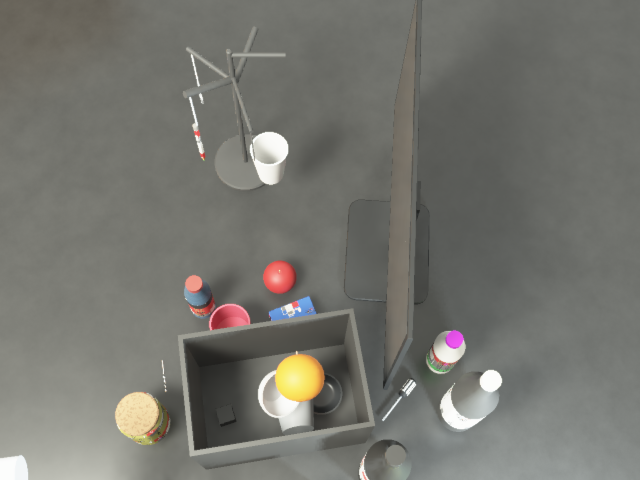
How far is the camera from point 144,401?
137.5cm

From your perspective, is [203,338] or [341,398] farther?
[341,398]

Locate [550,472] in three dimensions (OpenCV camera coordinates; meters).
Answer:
(0.429, 0.433, 1.457)

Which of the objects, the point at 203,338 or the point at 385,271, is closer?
the point at 203,338

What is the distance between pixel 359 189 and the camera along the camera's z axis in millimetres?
1664

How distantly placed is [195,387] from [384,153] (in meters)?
0.651

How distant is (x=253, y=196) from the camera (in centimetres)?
165.4

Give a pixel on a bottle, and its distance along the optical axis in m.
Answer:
[385, 462], 1.199 m

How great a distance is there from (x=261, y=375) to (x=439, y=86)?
2.493 feet

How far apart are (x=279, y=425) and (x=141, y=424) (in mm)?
263

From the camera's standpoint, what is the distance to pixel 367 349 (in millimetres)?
1537

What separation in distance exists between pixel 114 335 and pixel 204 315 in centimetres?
18.2

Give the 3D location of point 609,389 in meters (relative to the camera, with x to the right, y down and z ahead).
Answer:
(0.561, 0.290, 1.516)

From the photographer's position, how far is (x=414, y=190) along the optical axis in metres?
1.169

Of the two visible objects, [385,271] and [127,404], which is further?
[385,271]

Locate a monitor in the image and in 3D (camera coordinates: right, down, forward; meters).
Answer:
(375, 223), at (0.115, -0.034, 1.625)

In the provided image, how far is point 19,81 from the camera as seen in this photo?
5.736 feet

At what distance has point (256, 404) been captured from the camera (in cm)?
149.1

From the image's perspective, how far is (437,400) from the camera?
1502mm
